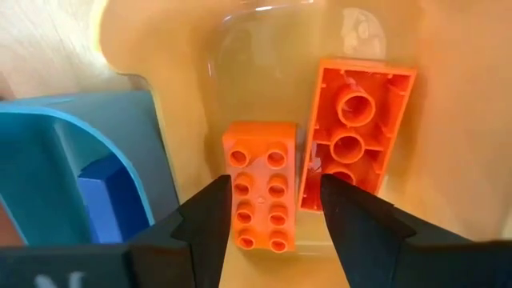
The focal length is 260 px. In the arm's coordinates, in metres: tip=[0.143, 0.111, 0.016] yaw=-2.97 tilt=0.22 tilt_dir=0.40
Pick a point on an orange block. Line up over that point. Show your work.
Orange block: pixel (262, 184)
Where the gripper would land: (280, 184)
Error right in the picture: about -0.008 m
Error up in the picture: about -0.002 m
Picture right, in the arm's axes = (cos(yaw), sin(yaw)) = (cos(-2.97), sin(-2.97)) = (-0.985, -0.171)
Picture up, in the arm's axes = (-sin(yaw), cos(yaw)) = (0.171, -0.985)
Move = error right * picture right + error up * picture up = -0.008 * (-0.985, -0.171) + (-0.002) * (0.171, -0.985) = (0.008, 0.003) m
New position = tip + move = (0.143, 0.111) + (0.008, 0.003) = (0.151, 0.114) m
Length of the move = sqrt(0.008^2 + 0.003^2) = 0.009 m
Lined up already (within 0.02 m)? 0.009 < 0.02, so yes
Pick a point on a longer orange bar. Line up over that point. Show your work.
Longer orange bar: pixel (357, 131)
Where the gripper would land: (280, 184)
Error right in the picture: about 0.028 m
Error up in the picture: about 0.023 m
Picture right, in the arm's axes = (cos(yaw), sin(yaw)) = (cos(-2.97), sin(-2.97)) = (-0.985, -0.171)
Picture up, in the arm's axes = (-sin(yaw), cos(yaw)) = (0.171, -0.985)
Move = error right * picture right + error up * picture up = 0.028 * (-0.985, -0.171) + 0.023 * (0.171, -0.985) = (-0.024, -0.027) m
New position = tip + move = (0.143, 0.111) + (-0.024, -0.027) = (0.119, 0.084) m
Length of the move = sqrt((-0.024)^2 + (-0.027)^2) = 0.036 m
Lined up already (within 0.02 m)? 0.036 >= 0.02, so no
